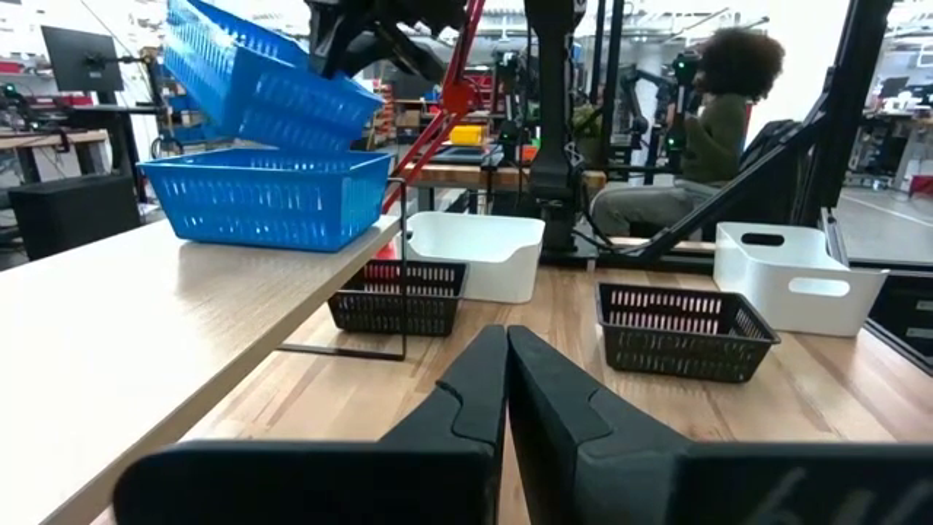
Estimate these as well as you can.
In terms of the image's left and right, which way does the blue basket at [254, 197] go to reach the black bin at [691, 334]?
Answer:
right
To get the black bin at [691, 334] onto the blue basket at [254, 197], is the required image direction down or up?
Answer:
up
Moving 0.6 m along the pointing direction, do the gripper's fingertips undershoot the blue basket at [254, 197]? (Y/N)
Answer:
N
